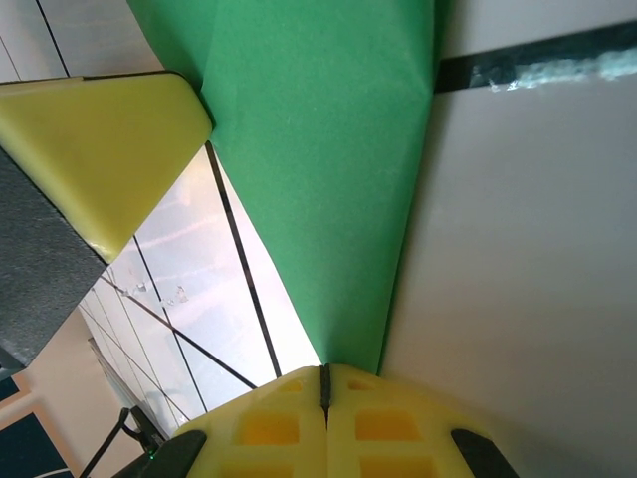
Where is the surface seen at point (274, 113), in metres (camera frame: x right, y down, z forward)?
(-0.008, -0.023, 0.070)

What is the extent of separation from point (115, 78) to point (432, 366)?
0.084m

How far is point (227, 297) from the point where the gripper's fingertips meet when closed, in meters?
0.055

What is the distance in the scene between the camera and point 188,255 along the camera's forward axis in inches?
5.71

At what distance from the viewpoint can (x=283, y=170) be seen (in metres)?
0.076

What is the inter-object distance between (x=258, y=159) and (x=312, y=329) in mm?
43

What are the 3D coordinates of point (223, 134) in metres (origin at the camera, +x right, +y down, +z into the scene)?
(-0.021, -0.024, 0.089)

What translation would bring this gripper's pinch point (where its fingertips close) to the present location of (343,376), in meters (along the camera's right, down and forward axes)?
(0.003, -0.006, -0.010)

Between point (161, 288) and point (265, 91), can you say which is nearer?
point (265, 91)

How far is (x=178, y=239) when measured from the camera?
5.75 inches

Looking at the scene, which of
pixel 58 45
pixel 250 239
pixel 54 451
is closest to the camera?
pixel 250 239

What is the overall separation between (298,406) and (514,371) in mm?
37

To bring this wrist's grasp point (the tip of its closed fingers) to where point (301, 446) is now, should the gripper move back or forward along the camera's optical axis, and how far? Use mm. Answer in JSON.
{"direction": "back", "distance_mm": 34}

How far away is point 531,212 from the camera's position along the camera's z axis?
0.050 meters

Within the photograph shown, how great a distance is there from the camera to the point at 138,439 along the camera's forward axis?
0.473m

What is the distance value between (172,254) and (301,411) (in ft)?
0.352

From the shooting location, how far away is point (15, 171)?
0.219 feet

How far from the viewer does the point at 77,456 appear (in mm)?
686

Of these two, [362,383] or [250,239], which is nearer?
[362,383]

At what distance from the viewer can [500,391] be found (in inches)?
2.59

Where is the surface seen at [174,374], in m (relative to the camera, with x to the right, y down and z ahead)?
(-0.094, 0.086, 0.255)

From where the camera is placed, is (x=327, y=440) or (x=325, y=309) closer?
(x=327, y=440)

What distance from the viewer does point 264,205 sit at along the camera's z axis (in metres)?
0.087

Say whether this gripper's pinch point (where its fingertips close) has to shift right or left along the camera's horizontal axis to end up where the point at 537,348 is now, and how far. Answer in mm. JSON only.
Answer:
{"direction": "right", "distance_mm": 30}

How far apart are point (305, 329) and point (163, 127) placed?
0.058 m

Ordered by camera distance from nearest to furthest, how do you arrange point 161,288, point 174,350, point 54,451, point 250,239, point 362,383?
point 362,383
point 250,239
point 161,288
point 174,350
point 54,451

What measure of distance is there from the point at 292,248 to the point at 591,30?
0.062m
